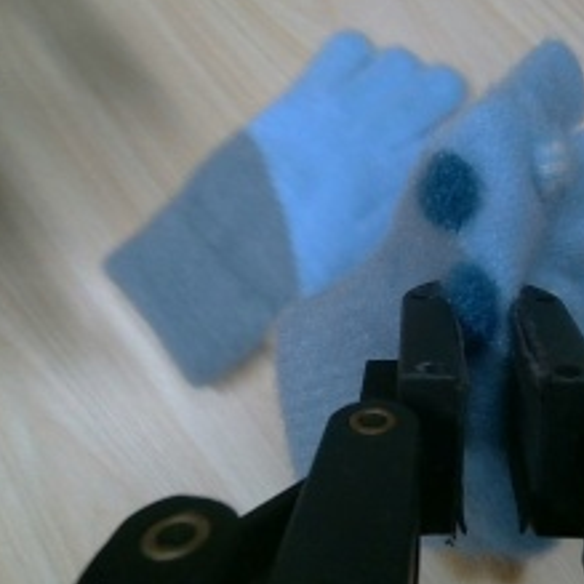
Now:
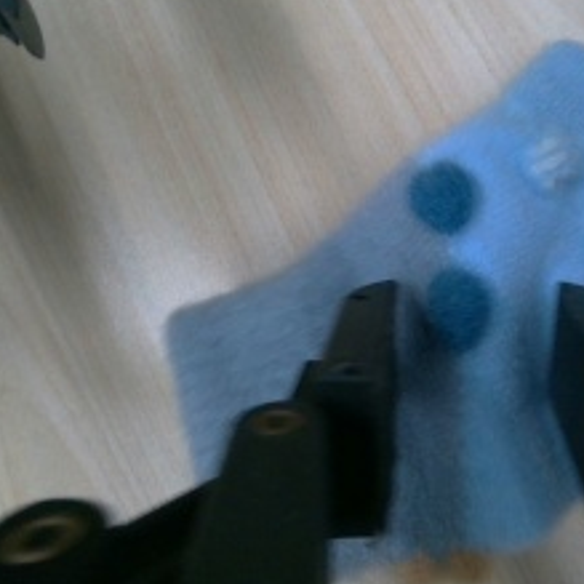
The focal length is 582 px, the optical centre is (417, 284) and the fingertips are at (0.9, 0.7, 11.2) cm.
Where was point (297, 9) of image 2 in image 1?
[141, 46]
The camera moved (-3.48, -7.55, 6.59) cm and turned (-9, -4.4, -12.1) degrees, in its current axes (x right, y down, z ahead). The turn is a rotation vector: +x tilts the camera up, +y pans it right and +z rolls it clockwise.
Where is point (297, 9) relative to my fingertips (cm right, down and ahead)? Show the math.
Match in image 1: (141, 46)
Lens distortion: small
Without the rotation = (141, 46) rotated by (9, 4.4, 12.1) degrees = (240, -112)
Disparity in y = -112 − 9 = -121 px
Pixels from centre = -112 − 284 = -396 px
Depth = (focal length × move down − pixels from centre × move ahead) / disparity = (582 × (-7.55) − (-396) × 6.59) / (-121) = (-4394.1 − (-2609.64)) / (-121) = -1784.46 / (-121) = 14.7 cm
Right of the camera = (x − centre x) × depth / focal length = (297 − 417) × 14.7 / 582 = -3.0 cm
Down from the camera = (y − centre y) × depth / focal length = (9 − 284) × 14.7 / 582 = -6.9 cm
Offset = (right, down, depth) − fingertips = (-3.0, -6.9, 14.7) − (0.9, 0.7, 11.2) = (-3.9, -7.6, 3.5) cm
Between the fingers? no
